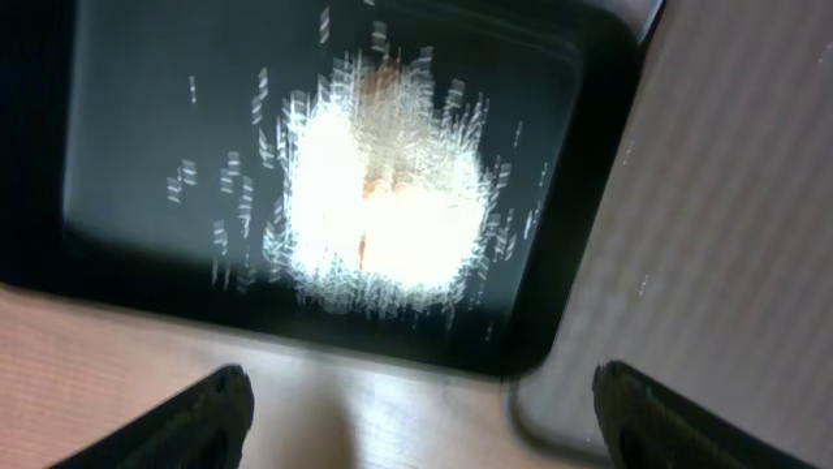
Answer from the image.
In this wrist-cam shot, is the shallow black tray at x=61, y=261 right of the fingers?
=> No
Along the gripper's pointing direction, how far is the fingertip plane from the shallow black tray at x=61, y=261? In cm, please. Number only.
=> 11.4
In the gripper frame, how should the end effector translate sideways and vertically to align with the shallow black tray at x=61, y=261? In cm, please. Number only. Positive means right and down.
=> -18.1, 3.3
